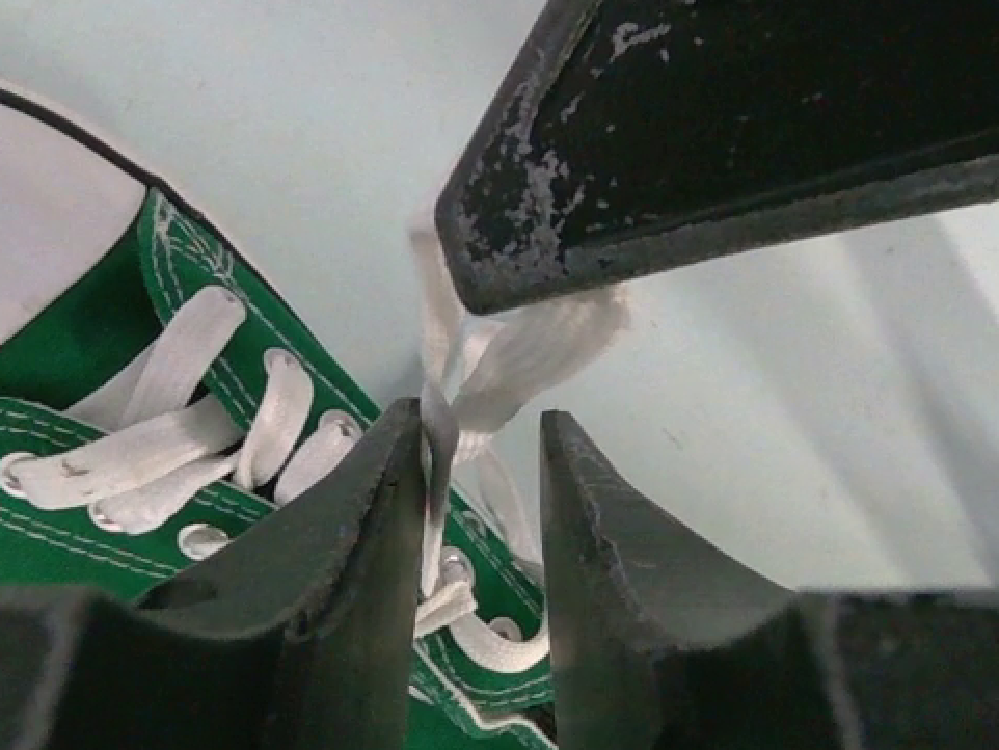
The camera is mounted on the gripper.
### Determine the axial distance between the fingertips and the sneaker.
1.3 centimeters

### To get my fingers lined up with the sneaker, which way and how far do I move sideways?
7.8 centimeters to the left

